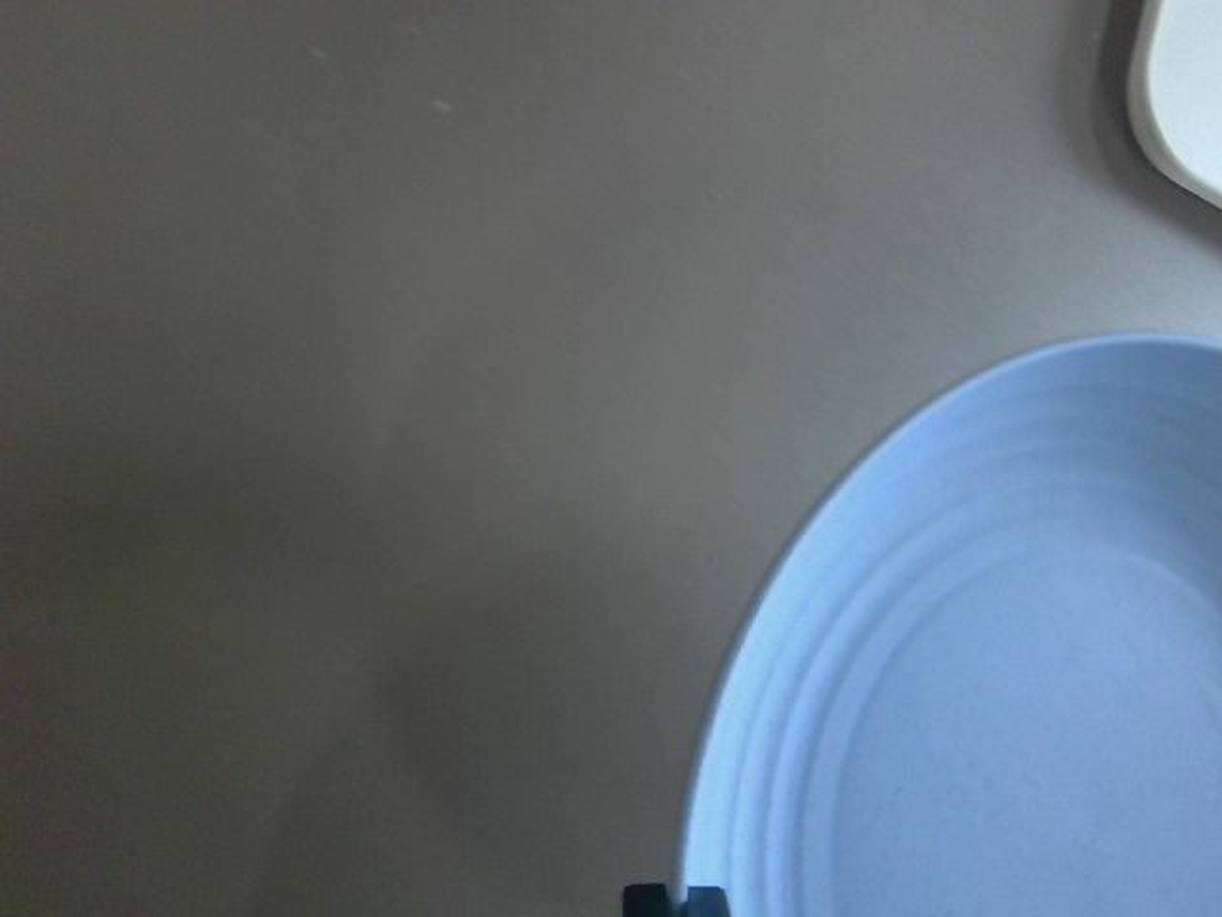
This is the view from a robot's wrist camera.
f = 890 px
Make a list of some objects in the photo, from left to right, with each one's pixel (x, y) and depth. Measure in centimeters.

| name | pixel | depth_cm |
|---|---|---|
| light blue plate | [984, 677] | 19.3 |
| white plastic object | [1175, 79] | 33.0 |

